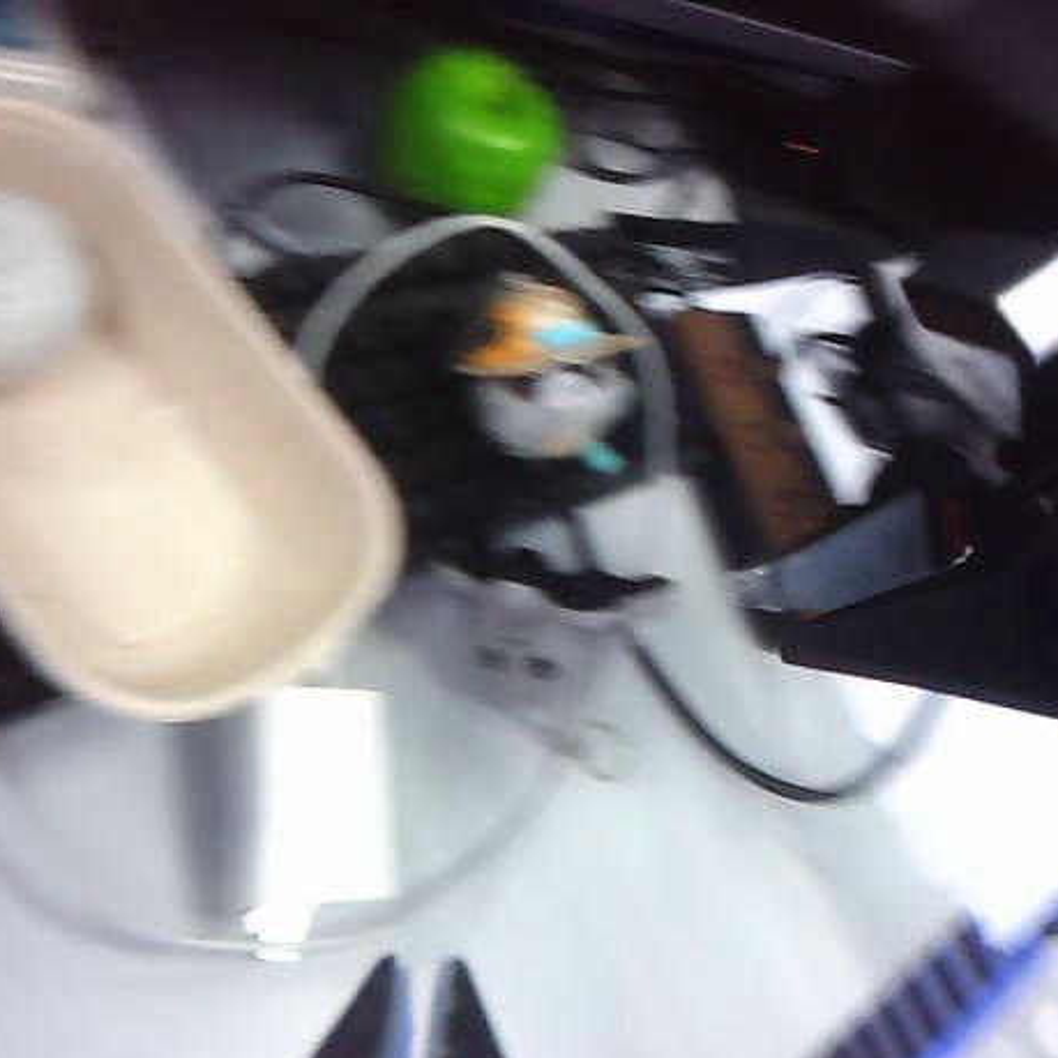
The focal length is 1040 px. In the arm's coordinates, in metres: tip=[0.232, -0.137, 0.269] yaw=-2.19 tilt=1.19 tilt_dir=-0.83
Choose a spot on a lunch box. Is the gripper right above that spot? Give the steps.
Lunch box: pixel (208, 588)
Spot straight below the gripper: below the picture
Gap right in the picture ~ 0.003 m
Gap up in the picture ~ 0.162 m
Picture right, in the arm's axes = (cos(yaw), sin(yaw)) = (cos(-2.19), sin(-2.19)) = (-0.580, -0.814)
Picture up, in the arm's axes = (-sin(yaw), cos(yaw)) = (0.814, -0.580)
Move = gap right * picture right + gap up * picture up = 0.003 * (-0.580, -0.814) + 0.162 * (0.814, -0.580) = (0.130, -0.096) m
Goal = tip + move = (0.232, -0.137) + (0.130, -0.096) = (0.362, -0.233) m
Distance to move = sqrt(0.130**2 + (-0.096)**2) = 0.162 m
Lined up (within 0.02 m)? 0.162 >= 0.02, so no
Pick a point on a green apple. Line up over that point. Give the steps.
Green apple: pixel (471, 127)
Spot straight below the gripper: below the picture
Gap right in the picture ~ 0.061 m
Gap up in the picture ~ 0.408 m
Picture right, in the arm's axes = (cos(yaw), sin(yaw)) = (cos(-2.19), sin(-2.19)) = (-0.580, -0.814)
Picture up, in the arm's axes = (-sin(yaw), cos(yaw)) = (0.814, -0.580)
Move = gap right * picture right + gap up * picture up = 0.061 * (-0.580, -0.814) + 0.408 * (0.814, -0.580) = (0.297, -0.286) m
Goal = tip + move = (0.232, -0.137) + (0.297, -0.286) = (0.529, -0.423) m
Distance to move = sqrt(0.297**2 + (-0.286)**2) = 0.412 m
Lined up before moving (within 0.02 m)? 0.412 >= 0.02, so no
